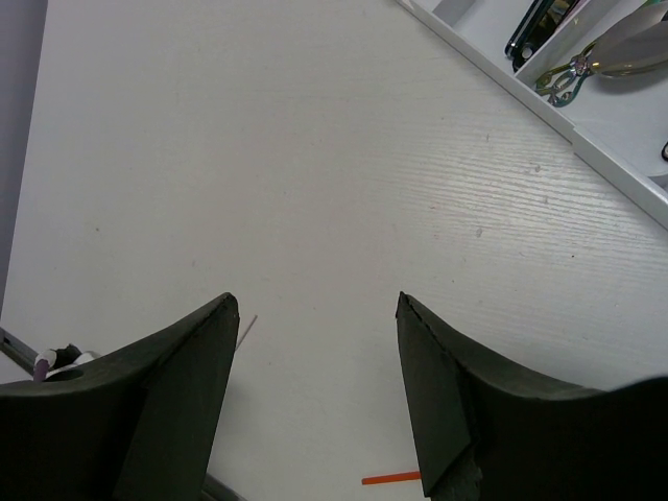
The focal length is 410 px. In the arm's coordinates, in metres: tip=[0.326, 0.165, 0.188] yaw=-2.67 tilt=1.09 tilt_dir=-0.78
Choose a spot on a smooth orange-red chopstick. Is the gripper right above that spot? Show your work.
Smooth orange-red chopstick: at (386, 480)
Going straight down, the gripper lands at: (451, 303)
Error right in the picture ≈ -0.054 m
Error up in the picture ≈ -0.137 m
Picture right, in the arm's axes = (cos(yaw), sin(yaw)) = (cos(-2.67), sin(-2.67)) = (-0.891, -0.454)
Picture up, in the arm's axes = (-sin(yaw), cos(yaw)) = (0.454, -0.891)
Move = error right × picture right + error up × picture up = -0.054 × (-0.891, -0.454) + (-0.137) × (0.454, -0.891) = (-0.014, 0.147) m
Goal = tip + move = (0.326, 0.165) + (-0.014, 0.147) = (0.312, 0.312) m
Distance to move = √((-0.014)² + 0.147²) = 0.148 m
Lined up (within 0.02 m)? 0.148 ≥ 0.02, so no
